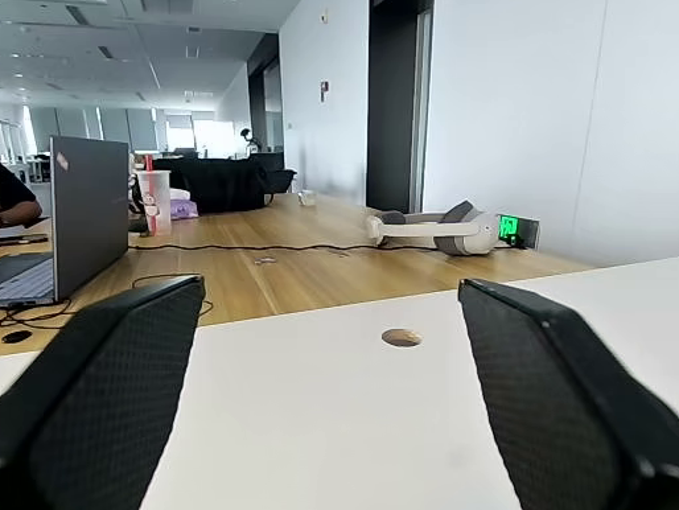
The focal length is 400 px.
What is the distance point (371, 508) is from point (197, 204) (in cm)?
129.6

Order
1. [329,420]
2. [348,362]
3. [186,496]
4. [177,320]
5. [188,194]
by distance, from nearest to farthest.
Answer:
[177,320] → [186,496] → [329,420] → [348,362] → [188,194]

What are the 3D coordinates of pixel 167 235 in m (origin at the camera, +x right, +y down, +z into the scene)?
(-0.444, -0.049, 1.035)

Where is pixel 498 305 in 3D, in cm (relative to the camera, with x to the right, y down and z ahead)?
(3.2, 1.0, 8.1)

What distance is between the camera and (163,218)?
105.2 centimetres

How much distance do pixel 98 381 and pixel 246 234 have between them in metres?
1.03

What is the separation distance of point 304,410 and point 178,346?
271 mm

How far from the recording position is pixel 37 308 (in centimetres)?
55.5

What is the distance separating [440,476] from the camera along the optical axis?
26.4cm

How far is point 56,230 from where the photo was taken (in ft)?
1.78

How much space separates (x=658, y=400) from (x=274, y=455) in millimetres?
278

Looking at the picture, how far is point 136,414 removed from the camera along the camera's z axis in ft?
0.23

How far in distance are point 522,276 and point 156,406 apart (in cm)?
71.0

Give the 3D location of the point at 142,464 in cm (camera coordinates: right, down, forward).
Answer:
(-3.6, 3.8, 7.1)

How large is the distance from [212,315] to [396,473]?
351 mm

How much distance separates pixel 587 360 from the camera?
6.1 centimetres

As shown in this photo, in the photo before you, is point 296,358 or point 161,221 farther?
point 161,221

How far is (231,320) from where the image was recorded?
518 mm

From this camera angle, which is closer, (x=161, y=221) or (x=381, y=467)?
(x=381, y=467)

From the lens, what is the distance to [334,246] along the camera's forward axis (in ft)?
3.02

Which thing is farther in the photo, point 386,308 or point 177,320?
point 386,308

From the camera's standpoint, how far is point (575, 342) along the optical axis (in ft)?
0.21

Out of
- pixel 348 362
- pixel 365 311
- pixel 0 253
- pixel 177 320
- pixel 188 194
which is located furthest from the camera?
pixel 188 194
